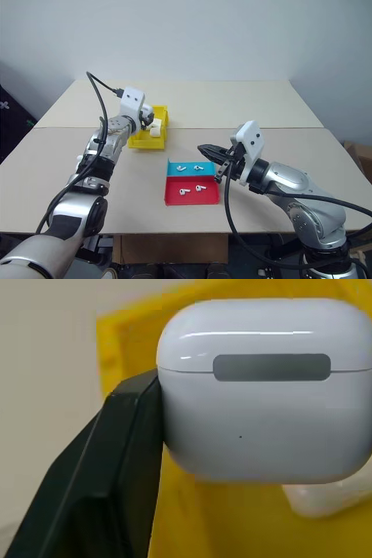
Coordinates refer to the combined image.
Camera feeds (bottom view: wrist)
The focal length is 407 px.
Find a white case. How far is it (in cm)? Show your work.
Position in the image: (269, 426)
Edge pixels: (270, 298), (270, 483)
Span in the image = 483 − 298 = 185 px
Actual span ≈ 4.1 cm
Depth = focal length × actual span / span in the image = 407 × 4.1 / 185 = 9.0 cm
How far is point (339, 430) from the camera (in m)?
0.084
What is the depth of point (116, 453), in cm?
6.3
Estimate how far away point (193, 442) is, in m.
0.088
